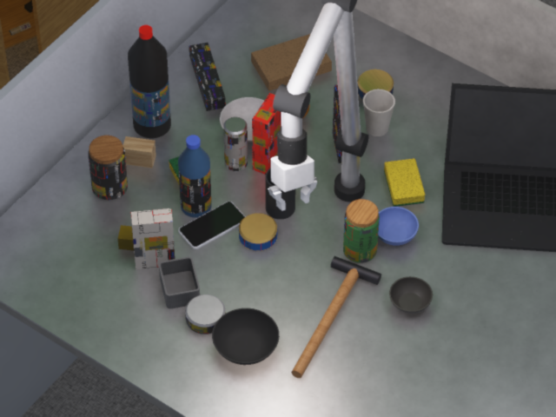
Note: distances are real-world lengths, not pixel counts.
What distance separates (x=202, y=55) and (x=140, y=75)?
314 mm

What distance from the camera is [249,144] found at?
4.349 m

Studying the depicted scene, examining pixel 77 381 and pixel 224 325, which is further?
pixel 77 381

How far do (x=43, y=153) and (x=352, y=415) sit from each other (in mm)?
976

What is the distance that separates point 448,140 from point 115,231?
77.6 centimetres

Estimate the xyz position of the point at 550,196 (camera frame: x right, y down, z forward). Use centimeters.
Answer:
(61.0, -2.6, 423.8)

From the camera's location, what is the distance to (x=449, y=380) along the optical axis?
12.925 feet

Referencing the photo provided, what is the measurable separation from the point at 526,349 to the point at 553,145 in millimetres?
518

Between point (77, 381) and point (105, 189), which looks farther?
point (77, 381)

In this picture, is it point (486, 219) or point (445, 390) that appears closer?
point (445, 390)

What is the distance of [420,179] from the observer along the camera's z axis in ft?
13.931

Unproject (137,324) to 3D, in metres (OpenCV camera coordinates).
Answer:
(-0.299, 0.247, 4.027)

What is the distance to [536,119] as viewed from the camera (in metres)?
4.216

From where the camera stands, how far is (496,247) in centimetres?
415.6

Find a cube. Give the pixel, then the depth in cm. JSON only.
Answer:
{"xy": [125, 238], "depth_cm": 412.6}

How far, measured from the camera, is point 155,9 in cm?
443.1

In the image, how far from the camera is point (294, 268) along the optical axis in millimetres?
4123

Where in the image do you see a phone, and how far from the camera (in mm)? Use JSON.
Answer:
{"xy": [211, 225], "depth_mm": 4188}

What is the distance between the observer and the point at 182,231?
164.44 inches
